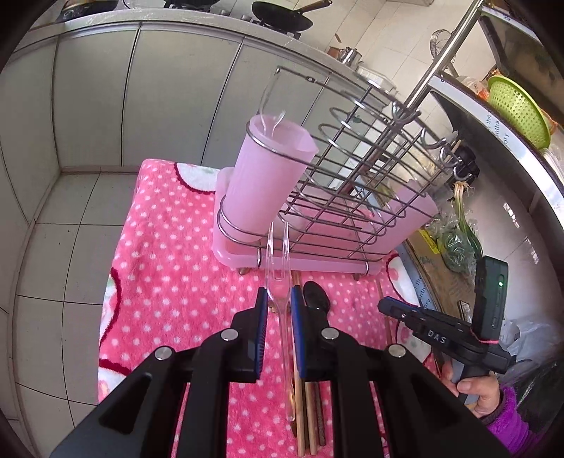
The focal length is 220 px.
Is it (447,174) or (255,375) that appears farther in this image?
(447,174)

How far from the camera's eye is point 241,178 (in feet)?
0.588

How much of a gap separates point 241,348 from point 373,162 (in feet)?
2.055

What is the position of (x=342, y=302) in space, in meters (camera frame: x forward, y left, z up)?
(0.297, -0.090, -0.091)

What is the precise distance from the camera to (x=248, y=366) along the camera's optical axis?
6.7 cm

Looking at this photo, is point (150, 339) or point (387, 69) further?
point (387, 69)

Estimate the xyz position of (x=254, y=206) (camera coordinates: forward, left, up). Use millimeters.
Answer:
(198, 23, 30)

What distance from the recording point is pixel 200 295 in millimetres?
219

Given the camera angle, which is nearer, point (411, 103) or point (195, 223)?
point (195, 223)

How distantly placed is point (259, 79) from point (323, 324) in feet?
2.909

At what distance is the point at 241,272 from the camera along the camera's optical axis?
260 mm

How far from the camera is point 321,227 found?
31.5cm

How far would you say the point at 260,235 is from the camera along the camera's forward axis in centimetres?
22.7

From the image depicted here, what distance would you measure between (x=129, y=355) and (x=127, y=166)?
0.966m

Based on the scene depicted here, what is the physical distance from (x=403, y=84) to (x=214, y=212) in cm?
115.0

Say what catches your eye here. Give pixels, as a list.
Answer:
- green basket [518, 109]
- wire rack [352, 183]
- clear plastic fork [279, 289]
- clear spoon [262, 103]

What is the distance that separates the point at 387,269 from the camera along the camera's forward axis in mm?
392

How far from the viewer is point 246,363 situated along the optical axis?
6.9 cm
